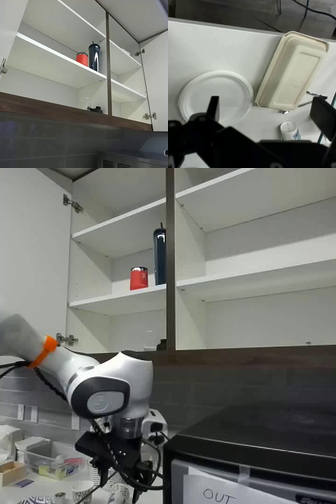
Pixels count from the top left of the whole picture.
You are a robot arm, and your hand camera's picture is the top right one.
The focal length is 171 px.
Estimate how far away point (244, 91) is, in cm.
52.9
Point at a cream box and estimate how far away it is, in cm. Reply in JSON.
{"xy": [294, 73], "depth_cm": 45.7}
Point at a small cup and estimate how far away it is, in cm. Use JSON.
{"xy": [289, 128], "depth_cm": 64.8}
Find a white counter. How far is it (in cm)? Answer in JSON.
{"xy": [212, 46], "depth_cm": 44.1}
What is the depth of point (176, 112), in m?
0.52
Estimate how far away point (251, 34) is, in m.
0.45
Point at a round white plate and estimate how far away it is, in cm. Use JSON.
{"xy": [224, 89], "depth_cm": 51.7}
